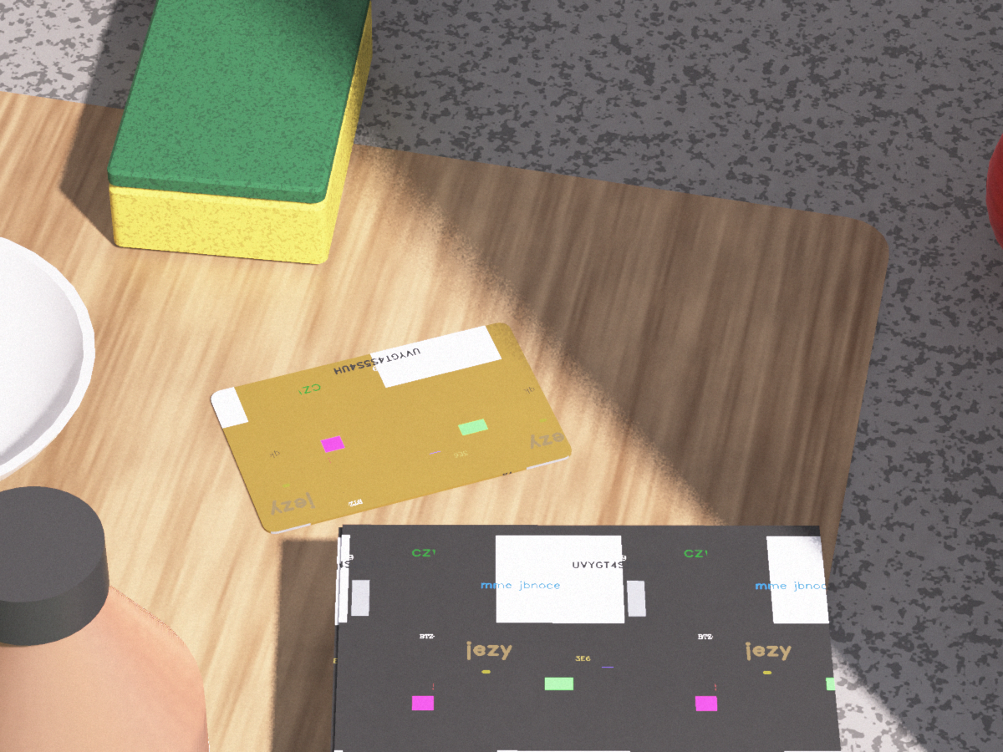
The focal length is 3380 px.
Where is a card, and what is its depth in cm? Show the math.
Pixel: (389, 427)
Endpoints: (238, 464), (540, 387)
Size in the image = √((540 - 238)² + (464 - 387)²) = 312 px
Actual size ≈ 8.6 cm
Distance = focal length · actual size / size in the image = 3380 · 8.6 / 312 = 93.2 cm
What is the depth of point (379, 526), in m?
0.84
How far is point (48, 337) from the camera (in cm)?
91.3
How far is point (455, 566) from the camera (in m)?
0.83
